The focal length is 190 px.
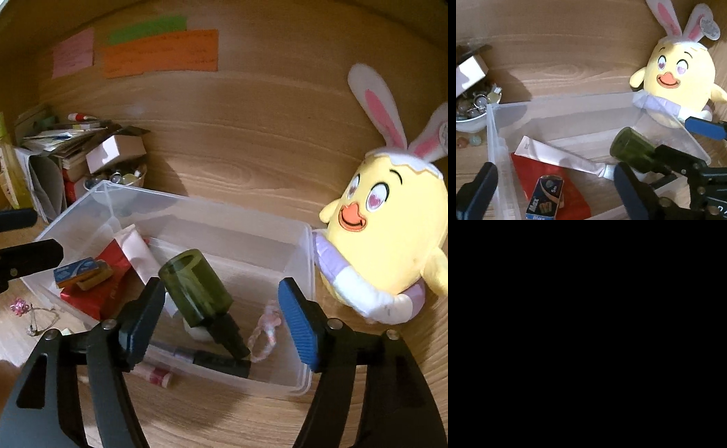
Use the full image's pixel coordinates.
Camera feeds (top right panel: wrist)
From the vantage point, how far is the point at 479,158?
219 mm

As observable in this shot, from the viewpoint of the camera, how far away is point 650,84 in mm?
349

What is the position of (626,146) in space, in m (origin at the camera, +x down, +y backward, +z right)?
(0.041, -0.210, 0.041)

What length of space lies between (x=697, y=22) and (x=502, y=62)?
393 millimetres

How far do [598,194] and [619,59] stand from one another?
0.271m

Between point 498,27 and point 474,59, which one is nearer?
point 474,59

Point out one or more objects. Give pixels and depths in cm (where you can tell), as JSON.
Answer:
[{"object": "red packet", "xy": [574, 192], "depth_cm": 18.8}, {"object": "clear plastic bin", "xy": [502, 162]}, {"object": "dark green bottle", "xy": [634, 152], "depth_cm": 21.4}, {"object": "yellow bunny-eared plush", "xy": [679, 90], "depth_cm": 30.0}, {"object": "white tube", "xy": [556, 156], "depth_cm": 23.2}, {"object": "blue razor-blade box", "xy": [544, 200], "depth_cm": 15.3}]

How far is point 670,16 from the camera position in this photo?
1.017 feet

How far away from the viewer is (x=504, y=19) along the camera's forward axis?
0.790ft

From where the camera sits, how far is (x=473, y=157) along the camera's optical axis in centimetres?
21.7

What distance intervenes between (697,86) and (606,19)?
20.2cm

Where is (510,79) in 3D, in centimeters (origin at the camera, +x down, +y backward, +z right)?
(-5.7, -30.6, -14.3)

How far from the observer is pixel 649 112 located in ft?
1.035

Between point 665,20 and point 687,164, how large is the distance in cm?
29.3

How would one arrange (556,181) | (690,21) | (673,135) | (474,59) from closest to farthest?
(556,181) < (474,59) < (673,135) < (690,21)

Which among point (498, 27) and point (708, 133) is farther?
point (498, 27)

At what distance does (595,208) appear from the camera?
20.3 centimetres

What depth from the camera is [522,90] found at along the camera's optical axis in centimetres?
32.8
